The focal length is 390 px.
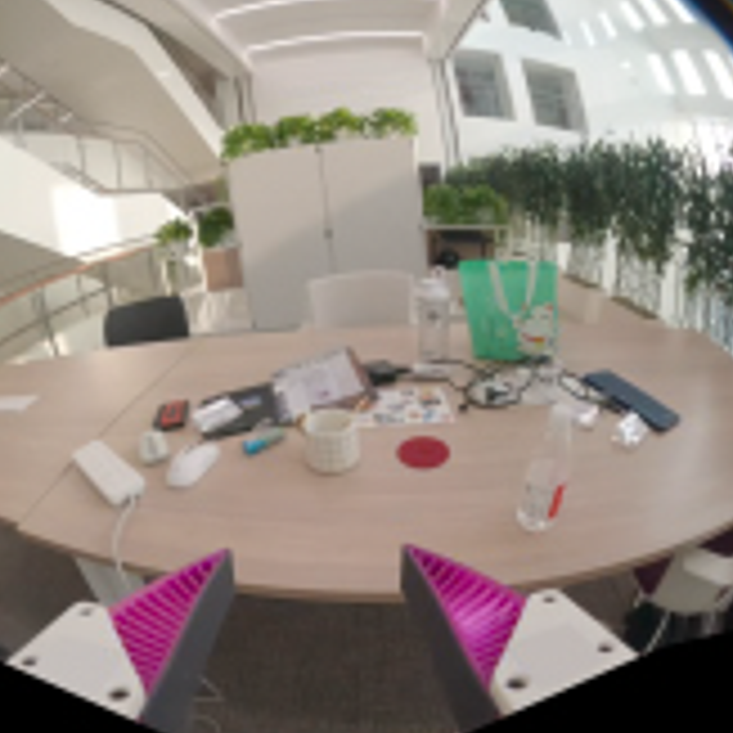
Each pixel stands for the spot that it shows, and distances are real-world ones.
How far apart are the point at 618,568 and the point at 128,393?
115.7 centimetres

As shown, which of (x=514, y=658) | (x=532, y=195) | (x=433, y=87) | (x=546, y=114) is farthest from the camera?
(x=433, y=87)

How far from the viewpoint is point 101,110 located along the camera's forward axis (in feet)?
11.194

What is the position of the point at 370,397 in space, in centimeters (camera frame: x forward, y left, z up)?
(79.2, -1.0, -6.3)

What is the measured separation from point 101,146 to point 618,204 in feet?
19.191

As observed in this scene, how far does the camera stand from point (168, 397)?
895mm

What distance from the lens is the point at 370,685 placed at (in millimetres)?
977

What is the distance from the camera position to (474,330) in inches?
38.29

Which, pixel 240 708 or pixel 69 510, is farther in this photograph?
pixel 240 708

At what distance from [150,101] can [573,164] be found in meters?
5.397

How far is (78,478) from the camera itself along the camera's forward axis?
1.928 ft

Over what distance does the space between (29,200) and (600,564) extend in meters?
4.443

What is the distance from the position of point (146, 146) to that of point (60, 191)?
2389 millimetres

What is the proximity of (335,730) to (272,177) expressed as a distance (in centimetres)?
341.1

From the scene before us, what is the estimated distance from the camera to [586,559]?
400mm

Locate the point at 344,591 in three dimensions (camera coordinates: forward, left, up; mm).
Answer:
(401, 20, -258)

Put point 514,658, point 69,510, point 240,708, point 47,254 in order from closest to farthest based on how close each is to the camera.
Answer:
point 514,658 < point 69,510 < point 240,708 < point 47,254

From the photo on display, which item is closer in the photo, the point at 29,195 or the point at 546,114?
the point at 29,195

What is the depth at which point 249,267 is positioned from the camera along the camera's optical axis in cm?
313.6

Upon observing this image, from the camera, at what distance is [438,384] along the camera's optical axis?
88.1 cm

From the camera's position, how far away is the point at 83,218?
3320 mm

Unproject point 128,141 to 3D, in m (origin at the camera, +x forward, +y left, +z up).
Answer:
(4.224, 3.295, 3.432)

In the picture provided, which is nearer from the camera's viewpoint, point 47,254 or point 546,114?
point 47,254
